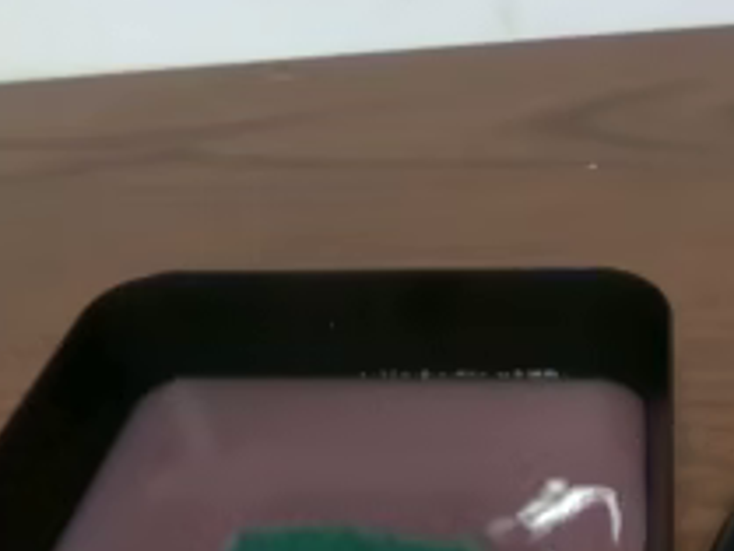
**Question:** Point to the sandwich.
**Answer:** No sandwich in view, so I can't say.

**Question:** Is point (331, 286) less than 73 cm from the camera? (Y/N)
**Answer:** Y

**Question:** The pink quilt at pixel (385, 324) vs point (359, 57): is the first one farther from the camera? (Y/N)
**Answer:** The camera can't see the pink quilt from here.

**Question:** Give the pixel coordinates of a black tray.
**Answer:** (331, 317)

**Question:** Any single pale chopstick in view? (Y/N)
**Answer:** N

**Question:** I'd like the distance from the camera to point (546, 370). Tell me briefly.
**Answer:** Maybe 37.1 cm.

